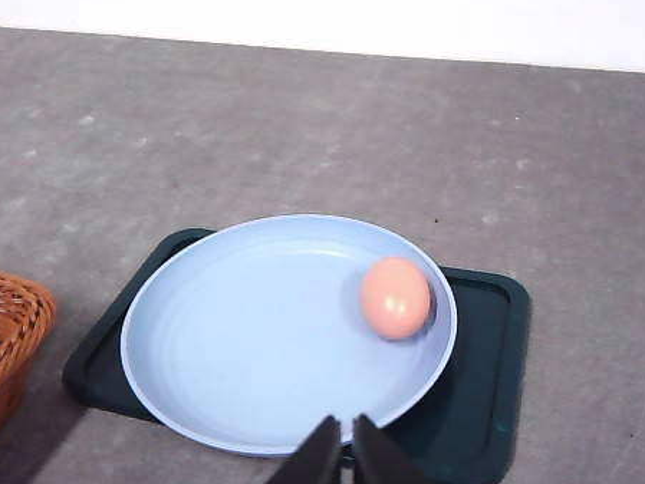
Prompt: From this vantage point, how far off is the egg located at (x=397, y=299)?
A) 15 inches
B) 9 inches
C) 6 inches
D) 24 inches
Response: A)

Prompt: what is distance of the point at (x=119, y=263) to the camera
A) 58 inches
B) 19 inches
C) 33 inches
Response: B)

Prompt: Distance of the blue plate located at (x=247, y=368) from the lens?
A) 15 inches
B) 6 inches
C) 25 inches
D) 10 inches
Response: A)

Prompt: How much further away from here is the point at (x=186, y=239) than the point at (x=428, y=275)? No need to be exact.
Response: 3 inches

Prompt: How far is it from the egg located at (x=397, y=299) over to the point at (x=119, y=263)?
A) 9 inches
B) 5 inches
Response: A)

Prompt: Say which is nearer to the lens: the point at (x=638, y=75) or the point at (x=224, y=318).
A) the point at (x=638, y=75)
B) the point at (x=224, y=318)
Response: B)

Prompt: Let me check the distance from the point at (x=290, y=286) to the blue plate located at (x=247, y=368). No need to be exact.
Response: 3 inches

